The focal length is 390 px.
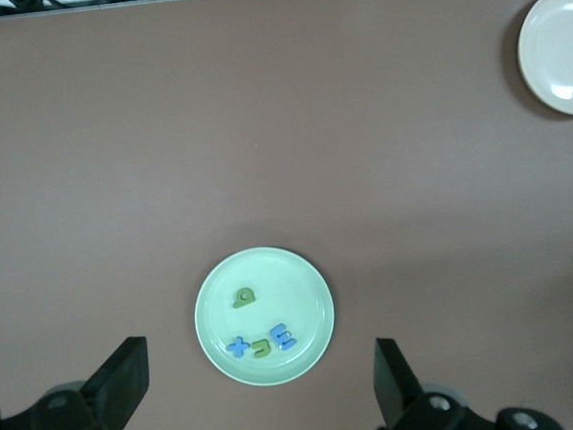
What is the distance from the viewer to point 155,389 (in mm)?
575

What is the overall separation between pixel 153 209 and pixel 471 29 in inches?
22.11

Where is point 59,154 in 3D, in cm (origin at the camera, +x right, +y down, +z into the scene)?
(-34.0, -9.1, 57.0)

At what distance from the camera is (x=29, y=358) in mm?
568

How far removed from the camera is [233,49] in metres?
0.581

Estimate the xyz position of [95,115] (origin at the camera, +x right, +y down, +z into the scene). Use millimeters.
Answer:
(-286, -149, 572)

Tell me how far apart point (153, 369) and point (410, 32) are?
64.7 centimetres

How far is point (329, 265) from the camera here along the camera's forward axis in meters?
0.584

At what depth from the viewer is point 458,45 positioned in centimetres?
59.3

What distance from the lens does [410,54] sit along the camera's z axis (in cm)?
59.1

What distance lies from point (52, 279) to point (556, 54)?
2.764 feet

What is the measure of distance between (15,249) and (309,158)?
46.0 cm

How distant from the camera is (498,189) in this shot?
594 millimetres

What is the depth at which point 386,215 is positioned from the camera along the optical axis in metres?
0.588

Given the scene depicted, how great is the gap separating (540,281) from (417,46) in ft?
1.355

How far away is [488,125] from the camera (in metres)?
0.594

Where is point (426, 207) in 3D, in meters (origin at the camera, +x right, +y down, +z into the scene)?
(0.214, -0.012, 0.590)

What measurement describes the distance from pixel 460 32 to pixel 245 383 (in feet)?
2.076
